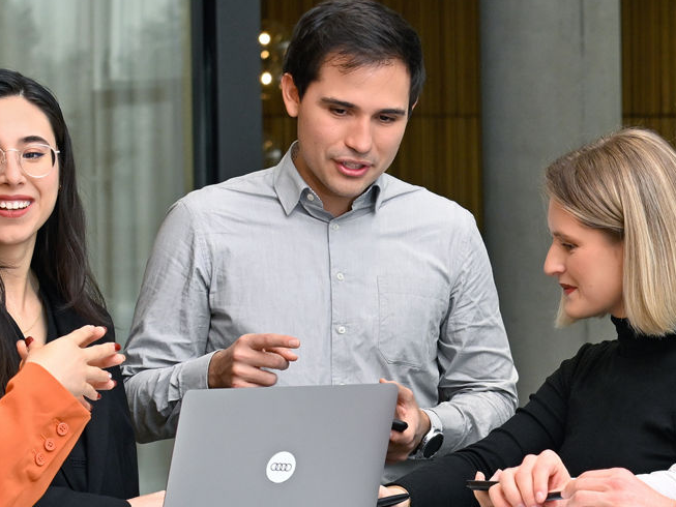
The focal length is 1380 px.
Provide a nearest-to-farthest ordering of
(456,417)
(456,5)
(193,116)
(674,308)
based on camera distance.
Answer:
(674,308), (456,417), (193,116), (456,5)

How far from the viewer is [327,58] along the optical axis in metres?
2.96

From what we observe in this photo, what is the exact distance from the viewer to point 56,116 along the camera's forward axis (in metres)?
2.69

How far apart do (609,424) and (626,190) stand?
1.37 ft

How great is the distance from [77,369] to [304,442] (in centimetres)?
34

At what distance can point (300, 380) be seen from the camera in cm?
306

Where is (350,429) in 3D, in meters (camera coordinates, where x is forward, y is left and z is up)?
(1.89, -0.02, -0.24)

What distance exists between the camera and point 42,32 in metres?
3.93

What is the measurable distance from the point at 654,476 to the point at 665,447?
214mm

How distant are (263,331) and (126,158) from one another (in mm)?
1181

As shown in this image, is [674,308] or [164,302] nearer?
[674,308]

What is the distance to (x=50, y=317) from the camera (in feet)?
8.55

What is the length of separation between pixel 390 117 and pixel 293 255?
38 centimetres

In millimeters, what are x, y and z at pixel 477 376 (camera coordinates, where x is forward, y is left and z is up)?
(3139, -319, -280)

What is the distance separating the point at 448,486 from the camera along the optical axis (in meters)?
2.49

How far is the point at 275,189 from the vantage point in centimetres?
313

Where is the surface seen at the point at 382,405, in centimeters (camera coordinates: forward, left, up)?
(192, -6, -21)

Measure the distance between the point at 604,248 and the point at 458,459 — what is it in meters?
0.48

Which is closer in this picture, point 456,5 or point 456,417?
point 456,417

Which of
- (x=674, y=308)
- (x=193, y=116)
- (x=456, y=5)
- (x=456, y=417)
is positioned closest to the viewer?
(x=674, y=308)

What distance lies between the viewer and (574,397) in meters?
2.56

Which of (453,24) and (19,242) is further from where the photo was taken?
(453,24)

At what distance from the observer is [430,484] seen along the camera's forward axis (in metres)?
2.48
